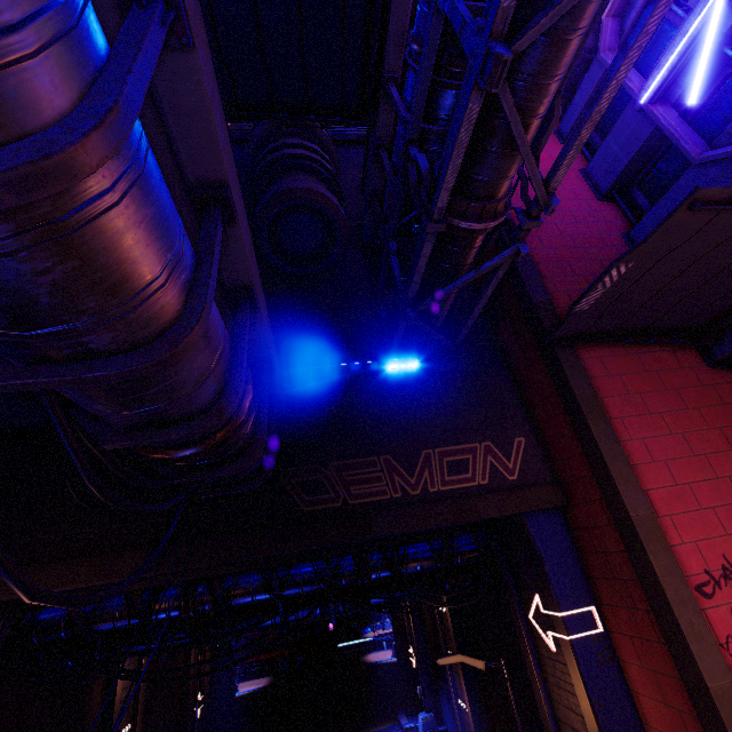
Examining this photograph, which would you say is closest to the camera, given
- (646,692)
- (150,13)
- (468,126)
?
(150,13)

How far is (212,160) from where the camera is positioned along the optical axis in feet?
11.0

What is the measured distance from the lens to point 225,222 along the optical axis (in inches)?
152

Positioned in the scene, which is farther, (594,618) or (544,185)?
(594,618)

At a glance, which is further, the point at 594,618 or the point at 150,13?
the point at 594,618

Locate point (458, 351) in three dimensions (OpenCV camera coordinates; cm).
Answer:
(268, -42, 1065)

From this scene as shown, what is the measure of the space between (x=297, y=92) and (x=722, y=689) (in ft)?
46.2

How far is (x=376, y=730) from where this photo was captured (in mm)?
21109

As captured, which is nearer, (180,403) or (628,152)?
(180,403)

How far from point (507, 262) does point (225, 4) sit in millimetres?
7728

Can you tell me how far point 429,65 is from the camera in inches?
249

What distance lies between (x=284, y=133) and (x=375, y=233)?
490 centimetres

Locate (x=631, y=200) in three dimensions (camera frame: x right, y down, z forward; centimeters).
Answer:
(809, -503, 1113)

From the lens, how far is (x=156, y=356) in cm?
278

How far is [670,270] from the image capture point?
6.71 metres

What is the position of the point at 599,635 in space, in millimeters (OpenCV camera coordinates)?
(5008, 5767, 7836)

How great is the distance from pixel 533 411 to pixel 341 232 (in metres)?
7.21

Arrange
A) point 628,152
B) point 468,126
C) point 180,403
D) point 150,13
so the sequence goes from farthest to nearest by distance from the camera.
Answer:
point 628,152
point 468,126
point 180,403
point 150,13

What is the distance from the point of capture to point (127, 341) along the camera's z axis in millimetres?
2805

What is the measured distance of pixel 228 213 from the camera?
377 cm

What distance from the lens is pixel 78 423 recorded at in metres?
3.97

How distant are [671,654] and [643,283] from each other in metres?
6.53

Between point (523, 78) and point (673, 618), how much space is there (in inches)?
344
